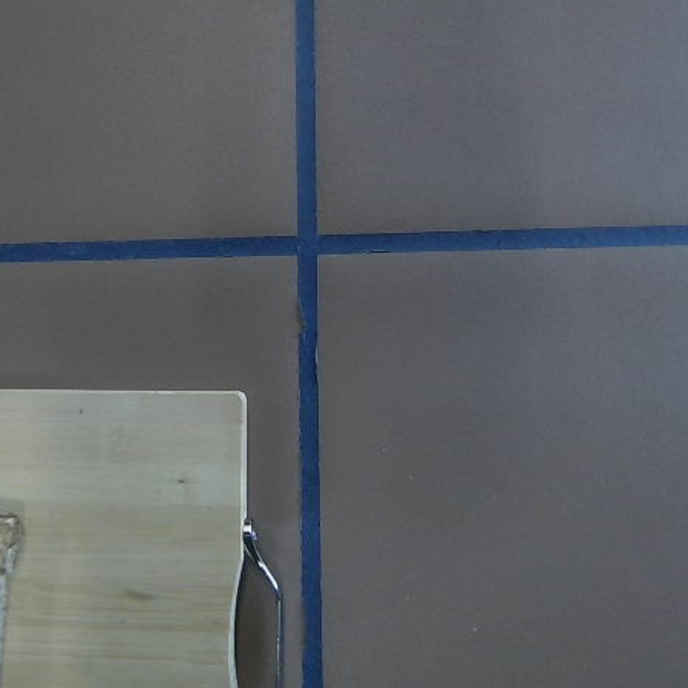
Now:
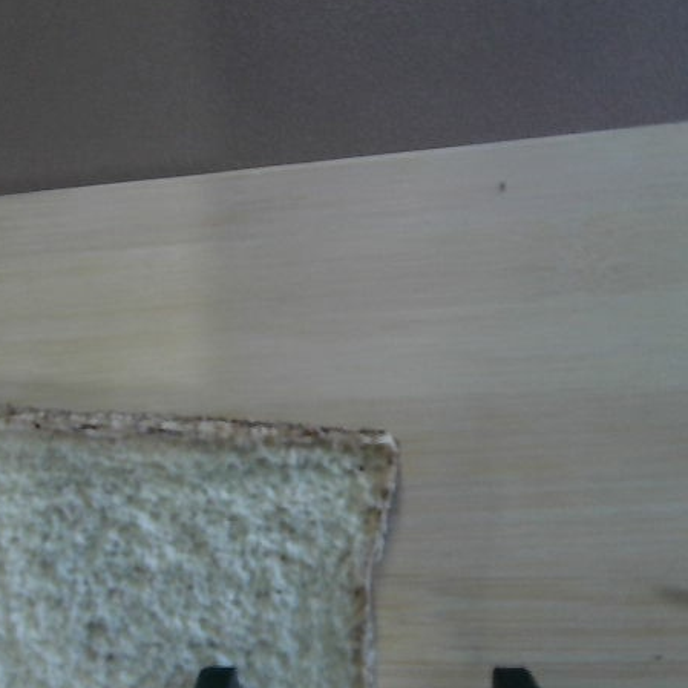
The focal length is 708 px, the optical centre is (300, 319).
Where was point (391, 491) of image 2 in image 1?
[11, 542]
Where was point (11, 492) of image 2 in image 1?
out of view
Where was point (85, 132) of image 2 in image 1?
out of view
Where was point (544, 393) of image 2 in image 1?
[88, 503]
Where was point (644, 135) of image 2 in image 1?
[141, 394]
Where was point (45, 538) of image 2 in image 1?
out of view
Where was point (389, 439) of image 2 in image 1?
[11, 520]
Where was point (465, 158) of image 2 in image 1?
[67, 396]
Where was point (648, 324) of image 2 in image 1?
[133, 476]
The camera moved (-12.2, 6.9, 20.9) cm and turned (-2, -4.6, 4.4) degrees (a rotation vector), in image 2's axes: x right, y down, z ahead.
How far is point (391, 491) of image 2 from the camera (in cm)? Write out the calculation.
In image 1: (11, 542)
Lens distortion: small
Without the rotation = (11, 542) rotated by (2, 4.6, -4.4) degrees = (94, 528)
Parallax in x = 94 - 391 = -297 px
Pixels from centre = 94 - 300 = -206 px
Depth = (focal length × move right - pixels from centre × move ahead) / parallax = (708 × (-12.2) - (-206) × 20.9) / (-297) = (-8637.6 - (-4305.4)) / (-297) = -4332.2 / (-297) = 14.6 cm
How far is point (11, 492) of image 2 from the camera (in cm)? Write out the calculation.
In image 1: out of view, so can't triangulate
Estimated depth ≈ 15.9 cm
